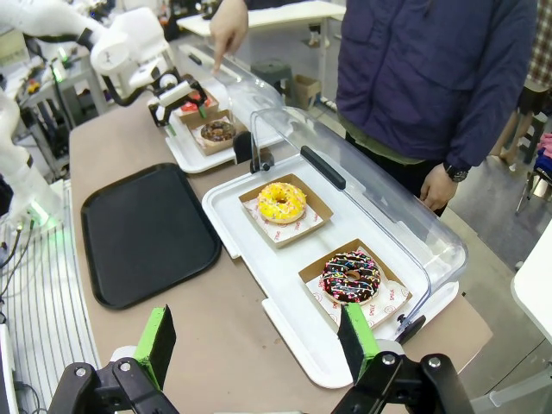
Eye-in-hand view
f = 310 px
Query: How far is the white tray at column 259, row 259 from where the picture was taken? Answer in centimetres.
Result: It's about 55 cm away.
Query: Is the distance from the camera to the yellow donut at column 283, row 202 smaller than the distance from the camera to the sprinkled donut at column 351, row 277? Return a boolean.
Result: False
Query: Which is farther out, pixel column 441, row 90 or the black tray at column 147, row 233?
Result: The black tray at column 147, row 233 sits farther back.
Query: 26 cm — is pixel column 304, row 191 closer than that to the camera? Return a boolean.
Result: False
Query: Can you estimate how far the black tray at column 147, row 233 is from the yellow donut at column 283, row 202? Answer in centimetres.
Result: Best guess: 28 cm.
